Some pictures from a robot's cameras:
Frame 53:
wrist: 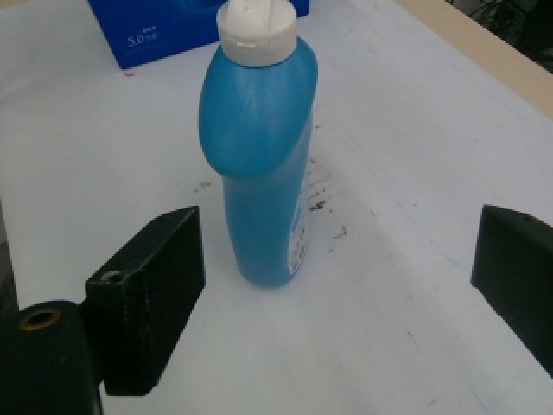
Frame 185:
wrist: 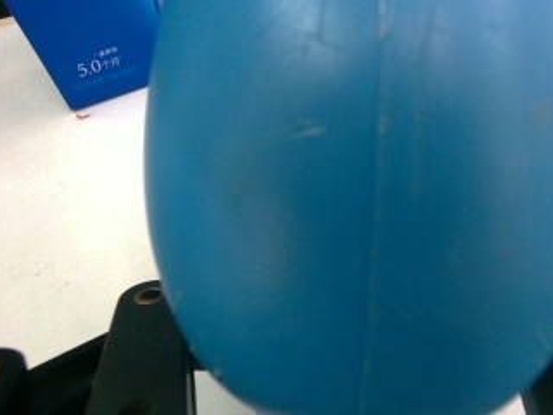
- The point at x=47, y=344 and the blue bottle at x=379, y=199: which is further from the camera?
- The point at x=47, y=344.
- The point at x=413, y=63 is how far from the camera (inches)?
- Approximately 1.8 inches.
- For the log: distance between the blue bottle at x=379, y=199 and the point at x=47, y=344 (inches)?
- Approximately 7.9 inches.
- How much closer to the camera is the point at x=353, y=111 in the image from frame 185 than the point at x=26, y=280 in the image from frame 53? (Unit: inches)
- 10.0 inches.
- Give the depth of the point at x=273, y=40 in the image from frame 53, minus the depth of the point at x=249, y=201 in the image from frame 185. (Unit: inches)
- 3.9 inches.
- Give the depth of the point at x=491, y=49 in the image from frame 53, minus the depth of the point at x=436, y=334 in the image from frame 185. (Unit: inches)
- 15.9 inches.
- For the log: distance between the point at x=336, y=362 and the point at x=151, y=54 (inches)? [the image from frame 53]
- Approximately 15.0 inches.
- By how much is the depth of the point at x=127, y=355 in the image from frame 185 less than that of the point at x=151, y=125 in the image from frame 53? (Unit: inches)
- 12.5 inches.
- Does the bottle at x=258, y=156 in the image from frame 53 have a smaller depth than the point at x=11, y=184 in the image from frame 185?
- Yes.
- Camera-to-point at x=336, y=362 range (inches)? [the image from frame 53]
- Approximately 10.0 inches.
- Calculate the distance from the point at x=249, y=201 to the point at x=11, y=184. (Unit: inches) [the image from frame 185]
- Approximately 10.9 inches.
